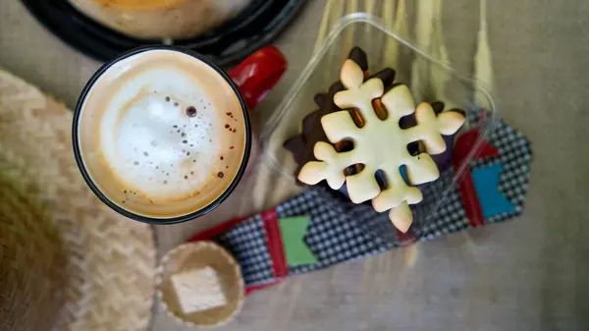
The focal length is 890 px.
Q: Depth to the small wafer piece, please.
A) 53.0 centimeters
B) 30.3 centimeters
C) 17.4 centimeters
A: A
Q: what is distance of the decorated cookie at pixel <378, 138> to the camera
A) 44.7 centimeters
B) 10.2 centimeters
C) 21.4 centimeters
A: A
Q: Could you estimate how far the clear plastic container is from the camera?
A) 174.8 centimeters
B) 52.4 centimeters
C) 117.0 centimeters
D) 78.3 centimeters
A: B
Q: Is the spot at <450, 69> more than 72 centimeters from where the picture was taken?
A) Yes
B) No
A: B
